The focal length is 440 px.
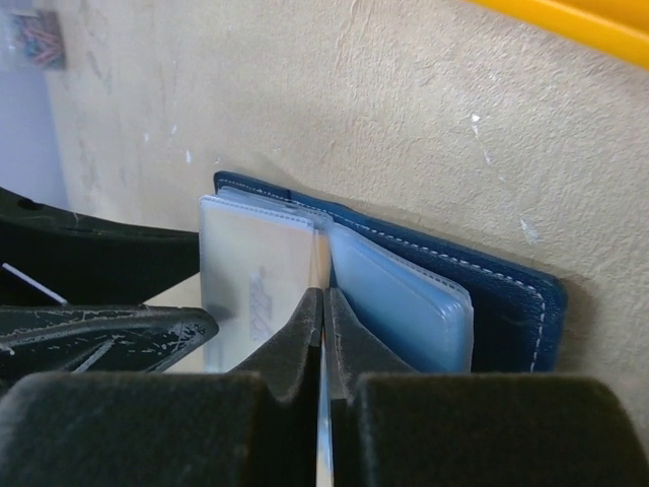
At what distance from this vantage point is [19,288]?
0.195 metres

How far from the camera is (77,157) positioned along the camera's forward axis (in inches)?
20.13

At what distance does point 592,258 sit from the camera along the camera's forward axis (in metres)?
0.085

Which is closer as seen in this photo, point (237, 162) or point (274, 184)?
point (274, 184)

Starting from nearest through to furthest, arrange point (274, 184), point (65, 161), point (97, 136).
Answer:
point (274, 184) → point (97, 136) → point (65, 161)

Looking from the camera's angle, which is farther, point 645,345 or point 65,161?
point 65,161

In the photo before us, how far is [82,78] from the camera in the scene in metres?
0.406

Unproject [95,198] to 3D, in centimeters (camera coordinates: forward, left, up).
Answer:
(47.2, 24.5, 4.8)

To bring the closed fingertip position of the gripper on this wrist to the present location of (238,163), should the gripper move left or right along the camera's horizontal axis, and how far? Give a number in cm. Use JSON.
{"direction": "left", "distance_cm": 3.7}

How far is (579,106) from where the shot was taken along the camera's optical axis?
8.1 cm

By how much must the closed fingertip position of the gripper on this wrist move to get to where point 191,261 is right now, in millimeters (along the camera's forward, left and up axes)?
(51, 60, 10)

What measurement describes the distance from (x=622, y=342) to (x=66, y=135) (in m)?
0.609

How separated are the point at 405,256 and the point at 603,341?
51 millimetres

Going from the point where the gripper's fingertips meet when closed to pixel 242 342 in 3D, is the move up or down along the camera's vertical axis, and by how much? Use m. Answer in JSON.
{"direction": "down", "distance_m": 0.024}

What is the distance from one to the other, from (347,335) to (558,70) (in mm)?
68

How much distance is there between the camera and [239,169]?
0.195 meters

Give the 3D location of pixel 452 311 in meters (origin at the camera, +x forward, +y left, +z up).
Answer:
(0.100, -0.029, -0.016)

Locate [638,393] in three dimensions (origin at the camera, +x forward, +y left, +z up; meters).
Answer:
(0.082, -0.060, -0.029)

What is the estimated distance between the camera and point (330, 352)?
0.093 meters

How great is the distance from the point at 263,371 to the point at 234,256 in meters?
0.102

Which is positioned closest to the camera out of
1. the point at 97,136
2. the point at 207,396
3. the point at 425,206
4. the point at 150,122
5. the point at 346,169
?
the point at 207,396

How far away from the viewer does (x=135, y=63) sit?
278mm

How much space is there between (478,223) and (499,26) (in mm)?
42

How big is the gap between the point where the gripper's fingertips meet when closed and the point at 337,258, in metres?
0.016

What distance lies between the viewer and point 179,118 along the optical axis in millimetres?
237

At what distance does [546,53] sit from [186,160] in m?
0.198

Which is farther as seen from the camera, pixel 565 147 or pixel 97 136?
pixel 97 136
